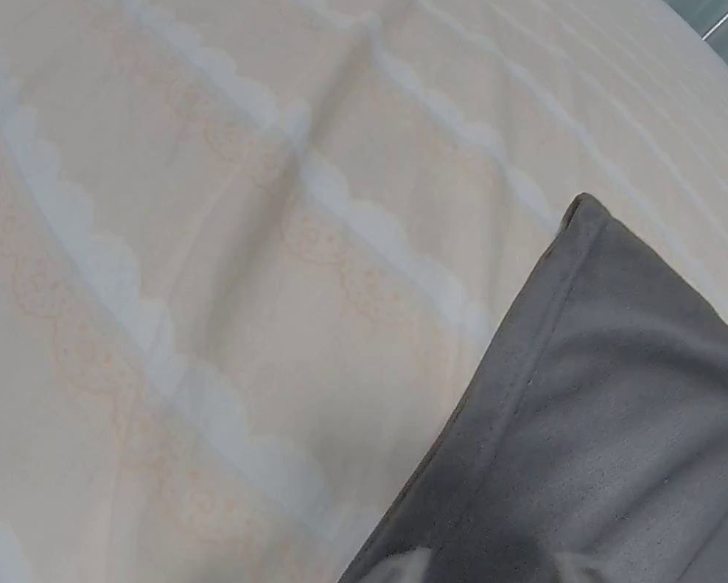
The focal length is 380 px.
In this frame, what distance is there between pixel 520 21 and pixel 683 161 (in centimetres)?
17.1

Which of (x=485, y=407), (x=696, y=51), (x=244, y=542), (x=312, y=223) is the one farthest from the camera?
(x=696, y=51)

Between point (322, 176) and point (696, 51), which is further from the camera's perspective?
point (696, 51)

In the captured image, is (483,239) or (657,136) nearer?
(483,239)

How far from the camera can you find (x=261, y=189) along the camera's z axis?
0.133m

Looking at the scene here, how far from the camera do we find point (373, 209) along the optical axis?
5.48 inches

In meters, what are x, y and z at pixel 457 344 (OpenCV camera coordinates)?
(0.030, 0.017, 0.122)

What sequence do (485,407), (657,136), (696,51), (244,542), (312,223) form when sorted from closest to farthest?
(244,542) < (485,407) < (312,223) < (657,136) < (696,51)

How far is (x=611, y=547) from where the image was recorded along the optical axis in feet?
0.295

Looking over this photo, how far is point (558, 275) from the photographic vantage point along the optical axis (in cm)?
13.8

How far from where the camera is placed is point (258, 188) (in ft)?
0.434

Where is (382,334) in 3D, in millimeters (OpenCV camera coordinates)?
(6, 13, 119)

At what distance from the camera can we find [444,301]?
12.8 centimetres

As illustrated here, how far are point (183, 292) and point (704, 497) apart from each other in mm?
212

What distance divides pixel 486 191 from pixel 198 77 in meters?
0.129

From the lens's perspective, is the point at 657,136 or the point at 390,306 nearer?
the point at 390,306

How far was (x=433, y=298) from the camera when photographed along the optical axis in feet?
0.419

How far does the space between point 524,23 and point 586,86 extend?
7.6 centimetres

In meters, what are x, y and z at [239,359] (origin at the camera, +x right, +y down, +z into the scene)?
(-0.035, 0.018, 0.108)

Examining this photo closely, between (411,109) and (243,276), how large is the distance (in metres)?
0.107

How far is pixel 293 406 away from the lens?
105mm

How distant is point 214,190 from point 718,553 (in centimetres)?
24.8

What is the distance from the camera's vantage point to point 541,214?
0.159 m
